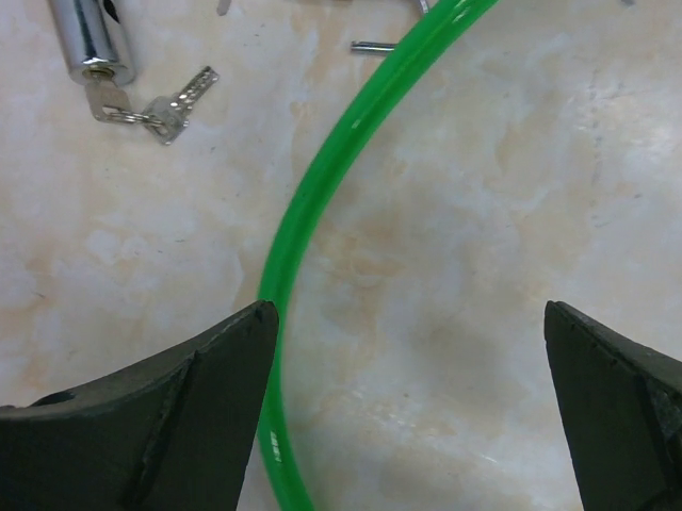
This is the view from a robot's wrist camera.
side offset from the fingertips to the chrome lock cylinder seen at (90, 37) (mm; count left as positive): 133
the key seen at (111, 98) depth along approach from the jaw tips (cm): 10
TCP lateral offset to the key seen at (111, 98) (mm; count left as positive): 129
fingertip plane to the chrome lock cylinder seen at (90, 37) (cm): 11
